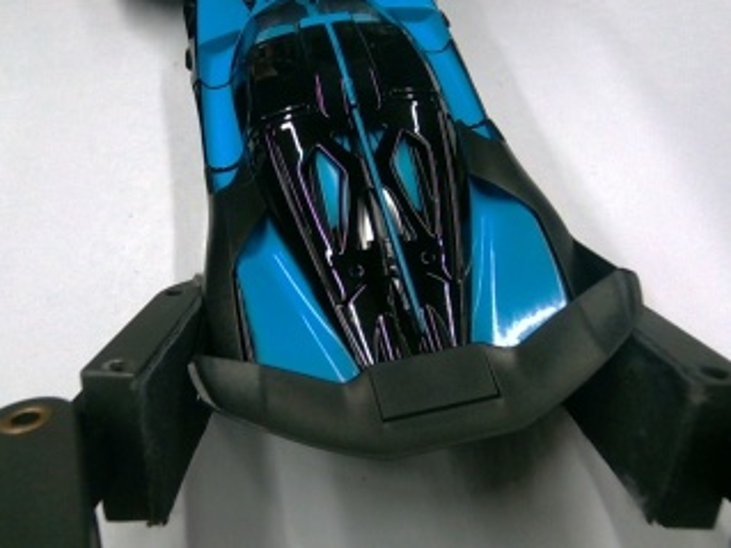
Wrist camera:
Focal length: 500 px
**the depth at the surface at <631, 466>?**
73 mm.

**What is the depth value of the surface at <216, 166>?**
100 mm.

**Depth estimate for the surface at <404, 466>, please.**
97 mm.

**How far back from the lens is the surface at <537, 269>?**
76 mm.

